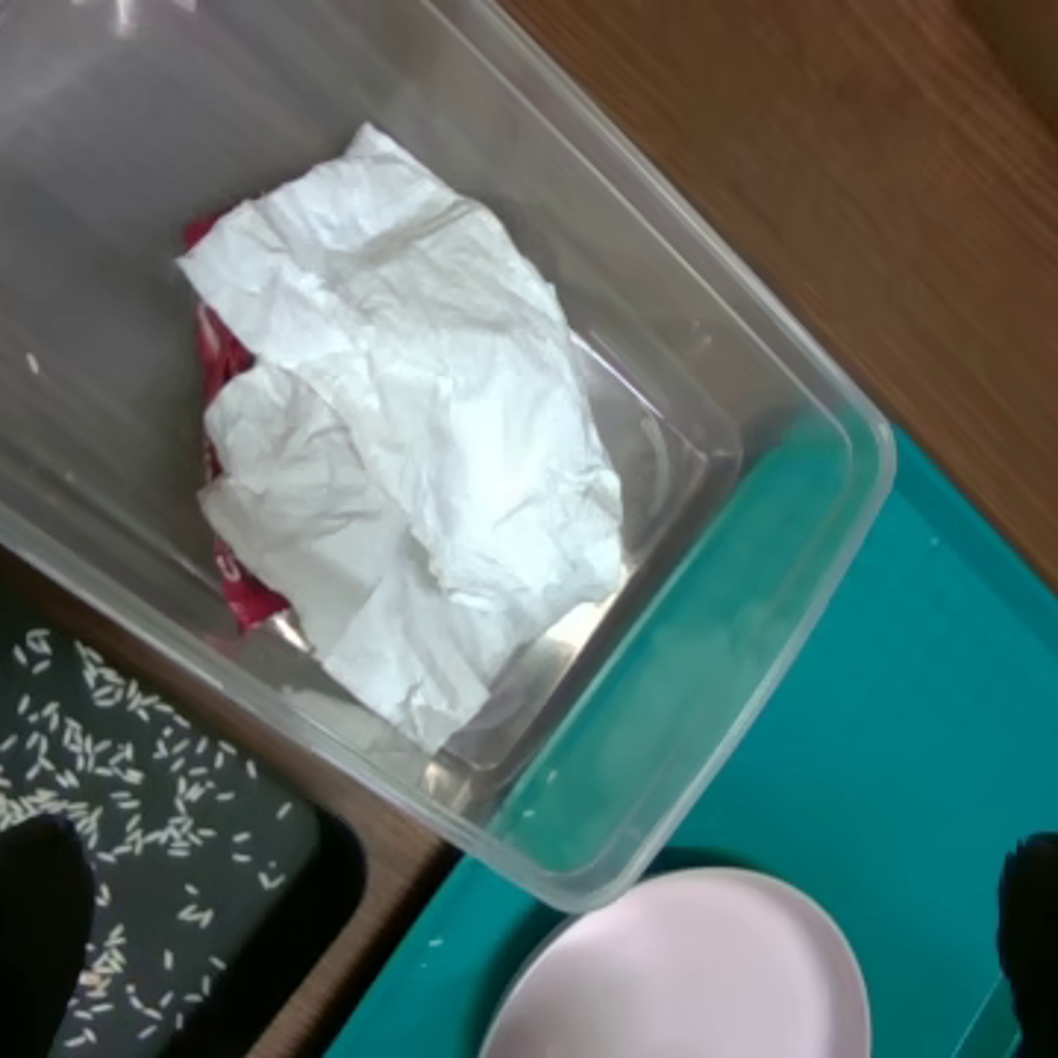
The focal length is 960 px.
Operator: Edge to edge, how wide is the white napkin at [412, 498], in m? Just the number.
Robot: 0.176
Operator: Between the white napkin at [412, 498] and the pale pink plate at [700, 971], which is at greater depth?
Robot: pale pink plate
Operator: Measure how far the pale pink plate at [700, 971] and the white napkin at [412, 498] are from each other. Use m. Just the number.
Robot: 0.253
